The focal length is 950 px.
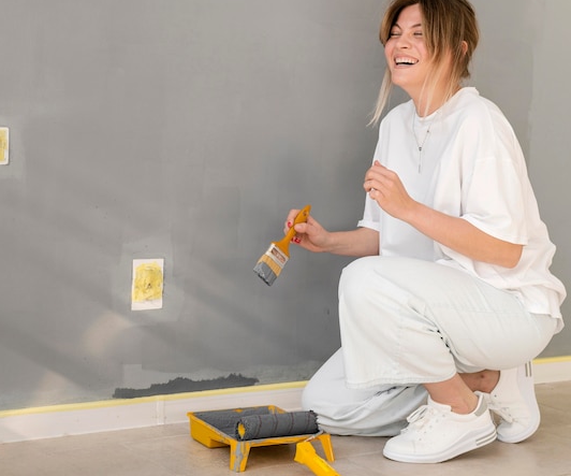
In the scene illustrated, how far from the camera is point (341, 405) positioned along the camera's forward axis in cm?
213

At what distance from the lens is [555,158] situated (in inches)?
106

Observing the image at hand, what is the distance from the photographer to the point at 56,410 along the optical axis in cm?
203

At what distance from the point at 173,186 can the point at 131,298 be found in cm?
27

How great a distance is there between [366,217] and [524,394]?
1.82ft

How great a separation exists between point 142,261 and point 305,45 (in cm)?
66

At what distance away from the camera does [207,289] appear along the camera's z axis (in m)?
2.20

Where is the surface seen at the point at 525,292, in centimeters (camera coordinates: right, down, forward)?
(51, 12, 201)

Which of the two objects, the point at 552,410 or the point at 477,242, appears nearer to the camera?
the point at 477,242

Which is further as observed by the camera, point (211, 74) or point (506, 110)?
point (506, 110)

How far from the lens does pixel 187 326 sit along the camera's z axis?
2.19m

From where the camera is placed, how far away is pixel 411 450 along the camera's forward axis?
195 cm

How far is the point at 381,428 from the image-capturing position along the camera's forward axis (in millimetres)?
2129

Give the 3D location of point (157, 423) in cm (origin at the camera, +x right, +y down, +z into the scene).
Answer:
(-29, 42, 216)

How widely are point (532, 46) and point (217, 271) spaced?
1.12 meters

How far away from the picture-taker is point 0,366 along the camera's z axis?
6.45 feet

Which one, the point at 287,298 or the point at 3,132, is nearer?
the point at 3,132

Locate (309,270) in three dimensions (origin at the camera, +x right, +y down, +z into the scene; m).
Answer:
(0.06, 0.08, 2.35)

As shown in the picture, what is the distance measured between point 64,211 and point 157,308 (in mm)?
311

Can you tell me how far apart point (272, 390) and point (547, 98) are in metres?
1.14

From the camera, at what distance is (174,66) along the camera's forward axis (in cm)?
211
